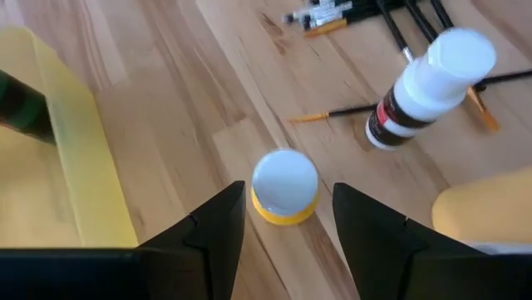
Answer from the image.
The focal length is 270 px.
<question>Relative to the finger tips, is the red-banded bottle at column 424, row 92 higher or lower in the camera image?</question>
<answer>Higher</answer>
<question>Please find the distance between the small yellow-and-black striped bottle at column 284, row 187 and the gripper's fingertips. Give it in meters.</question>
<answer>0.006 m</answer>
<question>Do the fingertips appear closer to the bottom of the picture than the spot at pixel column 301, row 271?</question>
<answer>No</answer>
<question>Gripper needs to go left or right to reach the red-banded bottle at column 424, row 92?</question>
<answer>Right</answer>
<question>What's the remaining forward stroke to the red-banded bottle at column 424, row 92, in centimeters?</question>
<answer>4.2 cm</answer>
